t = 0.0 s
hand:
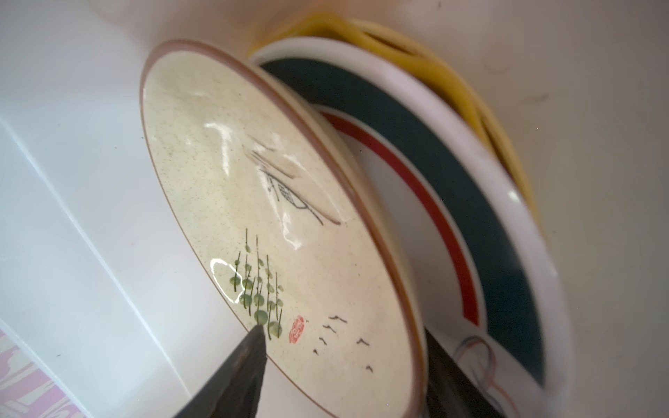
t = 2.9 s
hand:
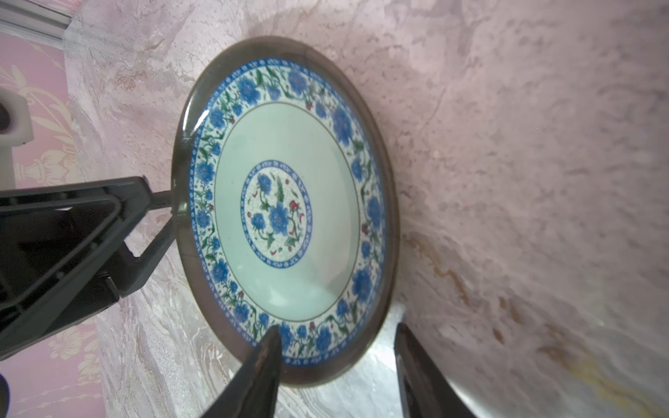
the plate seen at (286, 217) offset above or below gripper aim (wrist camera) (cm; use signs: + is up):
3
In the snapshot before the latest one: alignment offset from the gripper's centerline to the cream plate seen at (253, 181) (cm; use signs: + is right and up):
[-4, 4]
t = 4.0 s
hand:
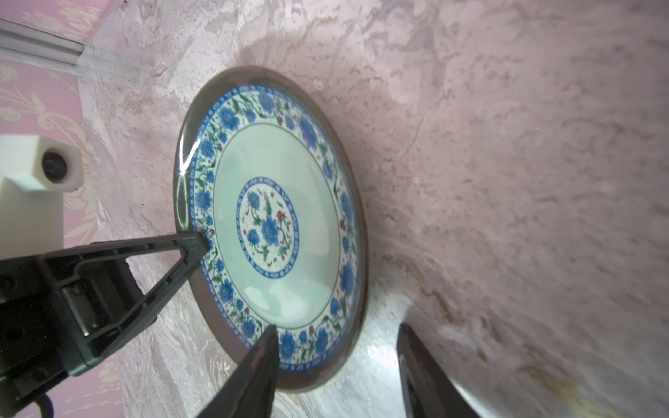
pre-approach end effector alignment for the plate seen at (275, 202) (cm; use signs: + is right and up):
[-3, 3]
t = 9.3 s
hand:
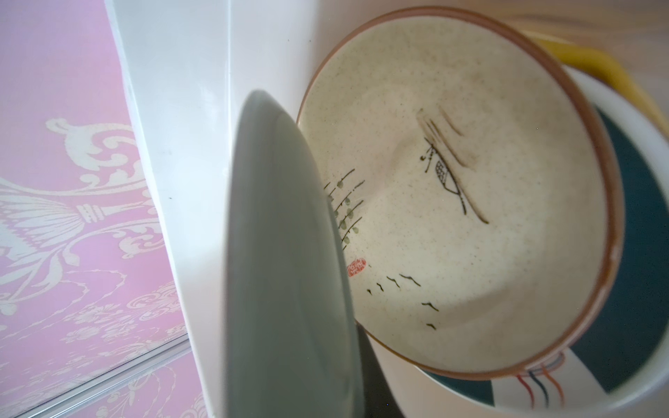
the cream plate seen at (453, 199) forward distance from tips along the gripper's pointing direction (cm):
5
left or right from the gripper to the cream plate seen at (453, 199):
right
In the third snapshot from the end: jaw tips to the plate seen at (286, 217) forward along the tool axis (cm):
4
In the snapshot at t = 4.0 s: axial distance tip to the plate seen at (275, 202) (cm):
5
